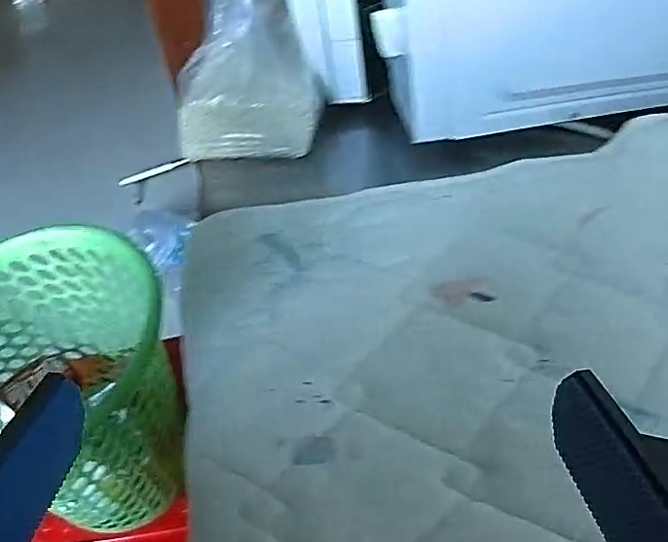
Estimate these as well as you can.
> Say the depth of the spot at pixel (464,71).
41.0 centimetres.
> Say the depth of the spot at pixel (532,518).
25.5 centimetres.
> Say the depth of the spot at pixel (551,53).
40.4 centimetres.
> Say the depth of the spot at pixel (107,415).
41.0 centimetres.
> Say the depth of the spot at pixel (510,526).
25.4 centimetres.
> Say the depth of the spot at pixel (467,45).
39.4 centimetres.
